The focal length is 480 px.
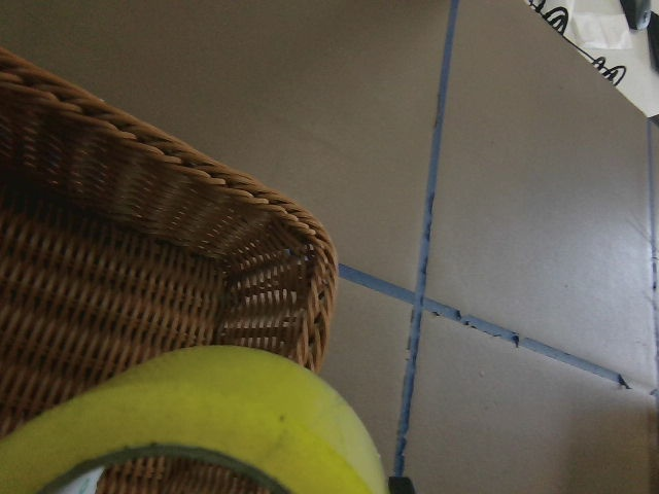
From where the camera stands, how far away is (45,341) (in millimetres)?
233

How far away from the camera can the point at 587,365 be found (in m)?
0.503

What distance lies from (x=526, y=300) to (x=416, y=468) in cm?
20.3

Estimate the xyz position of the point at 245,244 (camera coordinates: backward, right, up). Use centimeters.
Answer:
(-26.8, -4.7, 0.3)

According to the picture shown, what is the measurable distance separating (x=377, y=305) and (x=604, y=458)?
1.071 feet

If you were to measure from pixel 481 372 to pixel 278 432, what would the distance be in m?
0.346

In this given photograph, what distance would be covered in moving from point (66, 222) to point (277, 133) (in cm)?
15.2

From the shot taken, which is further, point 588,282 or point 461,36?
point 588,282

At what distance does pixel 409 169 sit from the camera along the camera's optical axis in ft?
1.333

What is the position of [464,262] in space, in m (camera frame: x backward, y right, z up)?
(-0.425, 0.120, -0.012)

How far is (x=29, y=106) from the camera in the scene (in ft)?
0.666

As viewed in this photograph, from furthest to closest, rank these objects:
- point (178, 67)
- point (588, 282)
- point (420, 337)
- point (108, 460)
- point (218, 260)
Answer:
point (588, 282)
point (420, 337)
point (178, 67)
point (218, 260)
point (108, 460)

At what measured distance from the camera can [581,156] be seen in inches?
22.42

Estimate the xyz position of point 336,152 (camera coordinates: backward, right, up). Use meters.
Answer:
(-0.366, 0.005, 0.074)

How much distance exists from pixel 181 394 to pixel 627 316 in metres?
0.604

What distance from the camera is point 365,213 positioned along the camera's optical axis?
0.371 m

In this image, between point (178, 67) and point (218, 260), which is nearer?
point (218, 260)

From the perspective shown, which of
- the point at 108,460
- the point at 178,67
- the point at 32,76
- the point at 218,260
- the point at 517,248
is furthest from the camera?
the point at 517,248

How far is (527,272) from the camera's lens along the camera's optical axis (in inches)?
18.64

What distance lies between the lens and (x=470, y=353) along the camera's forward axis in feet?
1.339

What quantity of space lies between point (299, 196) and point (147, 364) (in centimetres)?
22.8

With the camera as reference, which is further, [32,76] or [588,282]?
[588,282]

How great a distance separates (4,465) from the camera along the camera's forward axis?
0.100 m
